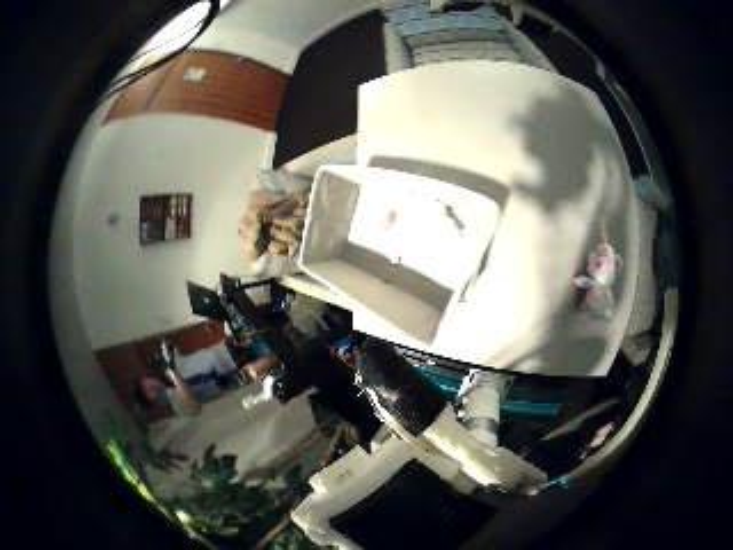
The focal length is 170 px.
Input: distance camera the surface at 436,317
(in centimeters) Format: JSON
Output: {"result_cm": 33.4}
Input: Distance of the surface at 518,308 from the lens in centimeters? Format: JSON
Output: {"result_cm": 28.0}
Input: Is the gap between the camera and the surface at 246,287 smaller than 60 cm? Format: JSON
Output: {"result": false}
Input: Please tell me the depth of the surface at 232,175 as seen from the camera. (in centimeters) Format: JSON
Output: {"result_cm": 170.5}
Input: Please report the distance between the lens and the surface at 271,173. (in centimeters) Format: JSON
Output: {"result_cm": 84.0}
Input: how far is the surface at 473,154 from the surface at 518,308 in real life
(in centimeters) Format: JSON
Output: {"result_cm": 34.3}
